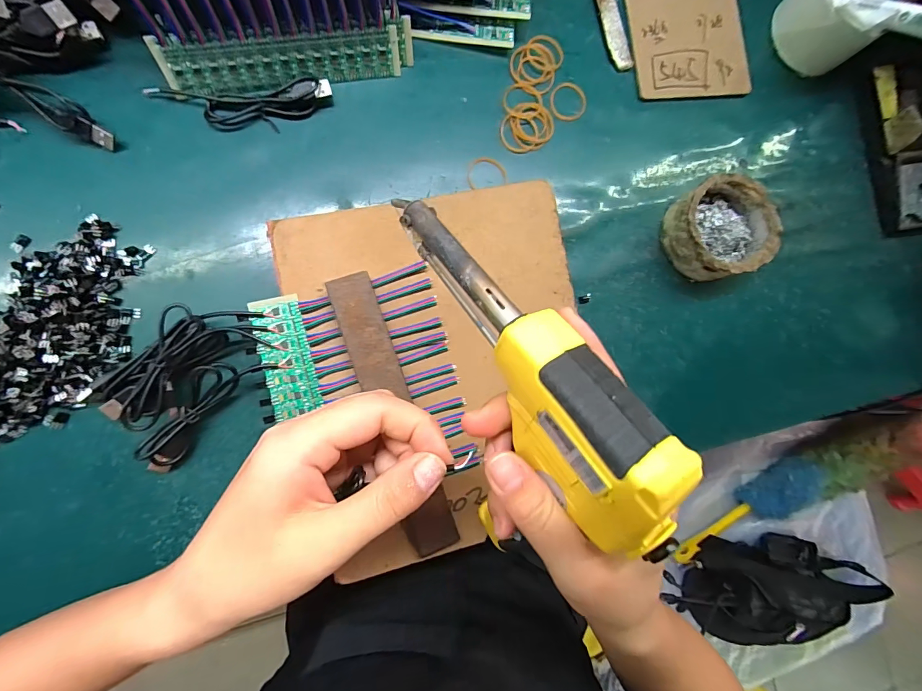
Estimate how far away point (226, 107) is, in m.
0.287
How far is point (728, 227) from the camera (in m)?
0.314
